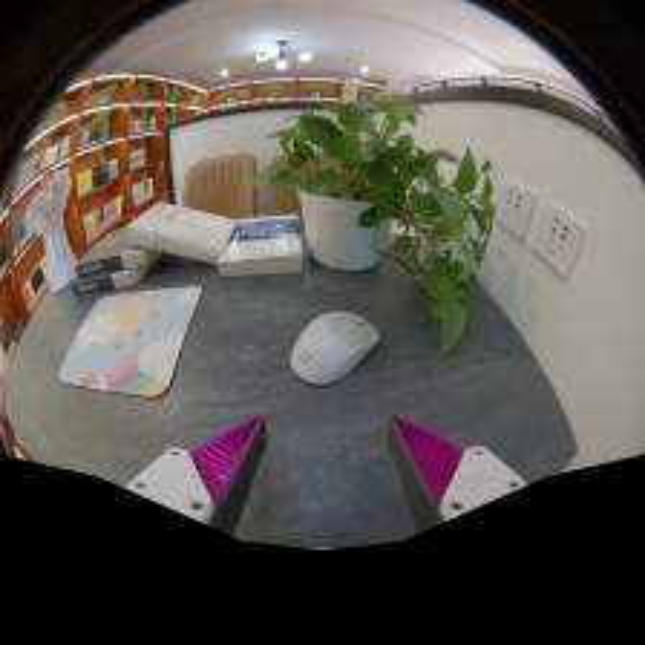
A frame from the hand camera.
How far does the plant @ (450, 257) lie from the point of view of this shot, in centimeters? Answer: 31.3 centimeters.
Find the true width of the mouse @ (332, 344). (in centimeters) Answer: 6.2 centimeters.
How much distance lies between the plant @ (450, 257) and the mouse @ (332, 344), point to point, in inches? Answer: 8.4 inches.
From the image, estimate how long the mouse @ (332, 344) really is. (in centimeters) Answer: 9.2 centimeters.
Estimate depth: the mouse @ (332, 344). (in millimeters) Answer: 248 millimeters.
